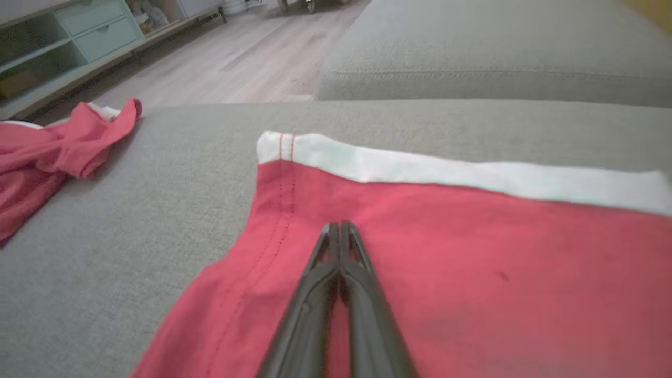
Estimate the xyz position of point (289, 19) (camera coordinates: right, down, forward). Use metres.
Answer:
(-0.395, -1.604, 2.141)

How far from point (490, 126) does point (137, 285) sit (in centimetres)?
24.6

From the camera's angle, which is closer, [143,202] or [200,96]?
[143,202]

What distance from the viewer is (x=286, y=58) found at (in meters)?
1.48

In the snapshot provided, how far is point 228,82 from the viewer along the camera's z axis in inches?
54.22

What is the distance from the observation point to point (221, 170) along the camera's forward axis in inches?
7.50

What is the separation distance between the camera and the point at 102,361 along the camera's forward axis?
11.0 centimetres

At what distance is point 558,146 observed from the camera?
0.535ft

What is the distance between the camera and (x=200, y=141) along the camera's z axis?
0.757 ft

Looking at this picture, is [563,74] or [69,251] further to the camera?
[563,74]

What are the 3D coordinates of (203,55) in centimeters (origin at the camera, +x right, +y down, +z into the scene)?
(-93.9, -109.1, 180.0)

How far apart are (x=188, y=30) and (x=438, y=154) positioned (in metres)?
3.27

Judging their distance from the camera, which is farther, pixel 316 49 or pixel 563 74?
pixel 316 49

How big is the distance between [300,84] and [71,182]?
1155 millimetres

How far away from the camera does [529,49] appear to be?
33.8cm

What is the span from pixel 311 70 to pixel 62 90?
57.02 inches

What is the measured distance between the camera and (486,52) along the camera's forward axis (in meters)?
0.35
